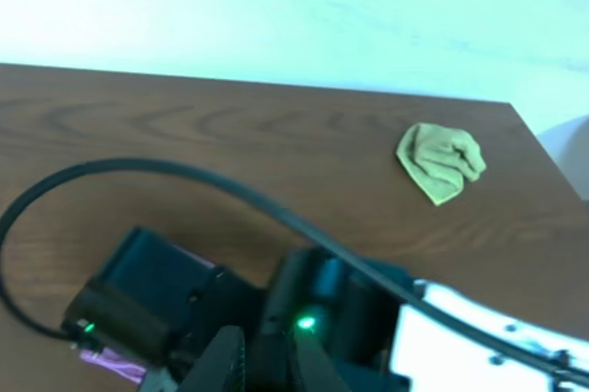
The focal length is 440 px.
The green cloth near column 439, row 153 gets reached by a sideways scan starting at the image centre if the scan goes which way, right or left?
A: right
B: left
Answer:
A: right
Poking the green cloth near column 439, row 153 so it moves toward the image's vertical centre line: left or right side?
A: left
B: right
Answer:
B: right
